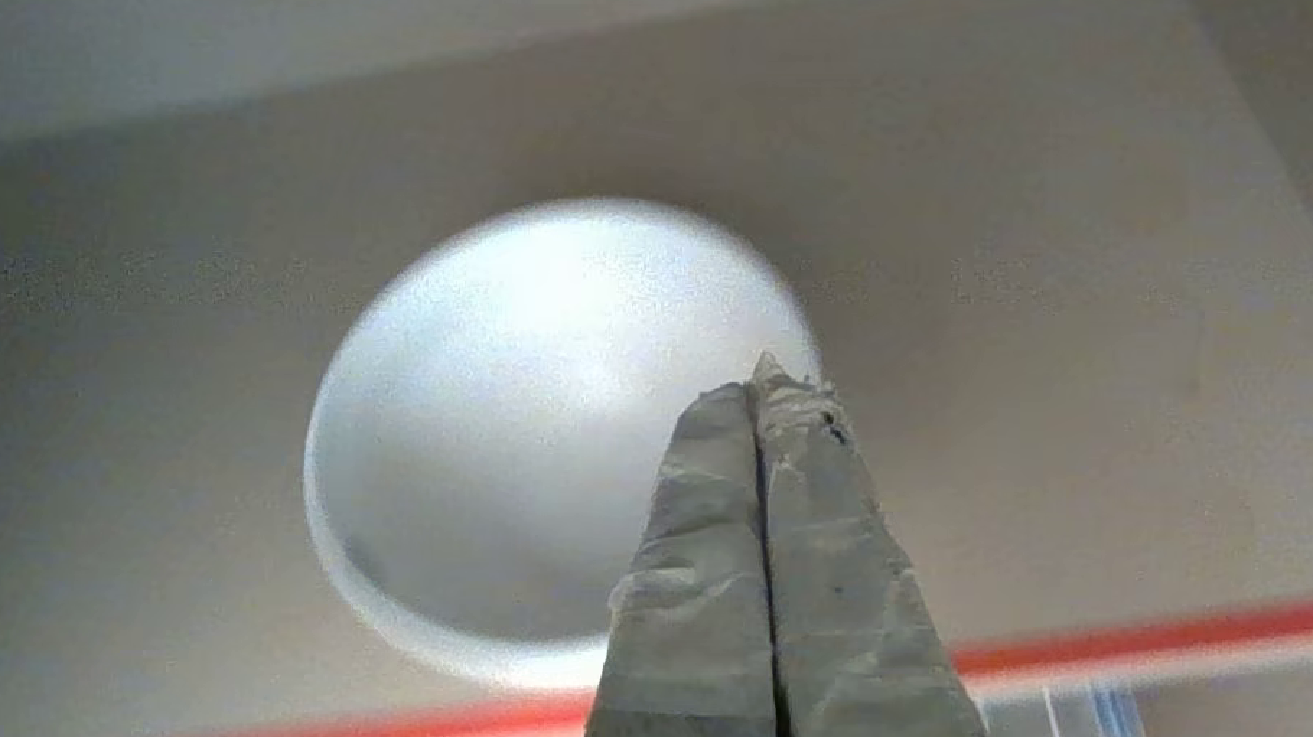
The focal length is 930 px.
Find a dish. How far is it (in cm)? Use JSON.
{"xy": [514, 411], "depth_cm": 25.9}
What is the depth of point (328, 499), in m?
0.213
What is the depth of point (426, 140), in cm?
35.3
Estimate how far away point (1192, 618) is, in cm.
23.0
